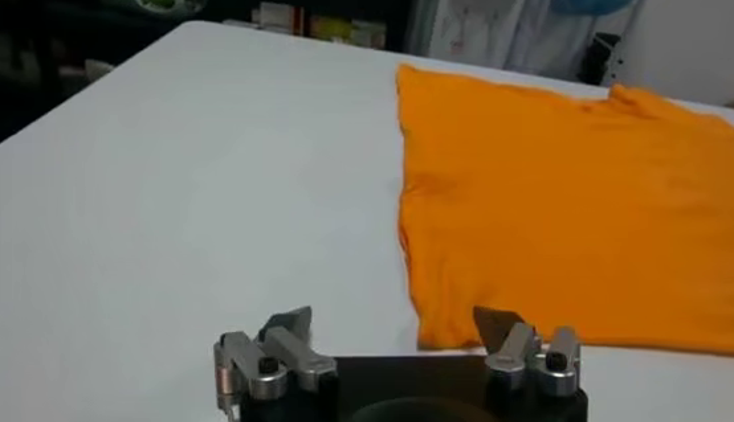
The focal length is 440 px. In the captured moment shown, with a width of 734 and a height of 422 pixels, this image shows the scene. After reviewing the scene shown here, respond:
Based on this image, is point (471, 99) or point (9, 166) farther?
point (471, 99)

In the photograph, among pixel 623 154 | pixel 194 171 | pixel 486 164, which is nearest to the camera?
pixel 194 171

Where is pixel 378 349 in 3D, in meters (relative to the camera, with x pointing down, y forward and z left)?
(0.073, 0.227, -0.006)

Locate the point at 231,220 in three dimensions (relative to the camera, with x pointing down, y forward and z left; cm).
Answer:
(0.6, 29.6, 9.1)

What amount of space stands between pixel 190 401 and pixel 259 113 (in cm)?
30.1

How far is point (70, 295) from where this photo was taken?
228mm

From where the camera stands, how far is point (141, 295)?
235 millimetres

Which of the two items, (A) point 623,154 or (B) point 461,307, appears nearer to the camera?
(B) point 461,307

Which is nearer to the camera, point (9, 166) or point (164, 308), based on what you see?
point (164, 308)

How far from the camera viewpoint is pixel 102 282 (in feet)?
0.782

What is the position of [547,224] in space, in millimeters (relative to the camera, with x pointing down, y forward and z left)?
(10, 337, -141)

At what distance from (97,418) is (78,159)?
218 millimetres

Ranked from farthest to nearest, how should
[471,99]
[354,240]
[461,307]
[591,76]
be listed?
[591,76] → [471,99] → [354,240] → [461,307]

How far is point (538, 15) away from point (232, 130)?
1.828 meters

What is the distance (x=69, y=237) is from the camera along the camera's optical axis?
0.261 meters

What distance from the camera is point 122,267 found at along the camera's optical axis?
248 mm

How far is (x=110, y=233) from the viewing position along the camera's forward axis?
26.9 cm

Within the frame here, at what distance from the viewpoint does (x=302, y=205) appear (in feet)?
1.047

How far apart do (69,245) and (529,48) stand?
202.2cm

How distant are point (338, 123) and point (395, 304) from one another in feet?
0.774

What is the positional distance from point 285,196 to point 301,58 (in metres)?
0.316

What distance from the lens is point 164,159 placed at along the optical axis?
1.127 feet

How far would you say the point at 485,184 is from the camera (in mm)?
373
